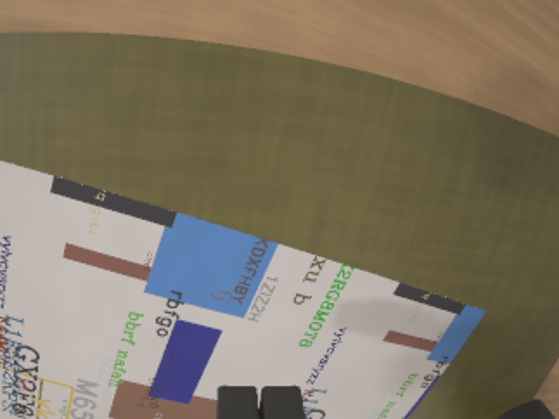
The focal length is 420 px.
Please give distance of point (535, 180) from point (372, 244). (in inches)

3.5

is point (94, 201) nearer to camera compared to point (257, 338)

yes

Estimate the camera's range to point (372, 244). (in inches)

6.5

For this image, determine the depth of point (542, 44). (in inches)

6.0

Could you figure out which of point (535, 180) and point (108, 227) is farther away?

point (535, 180)

